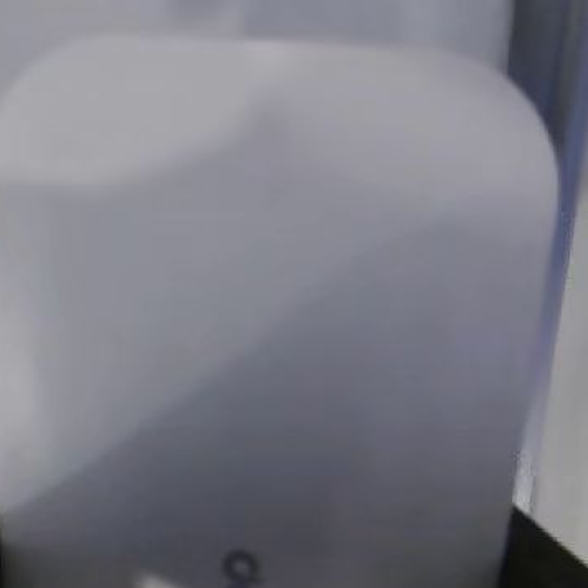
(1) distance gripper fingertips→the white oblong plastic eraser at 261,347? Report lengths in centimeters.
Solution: 4.3 cm
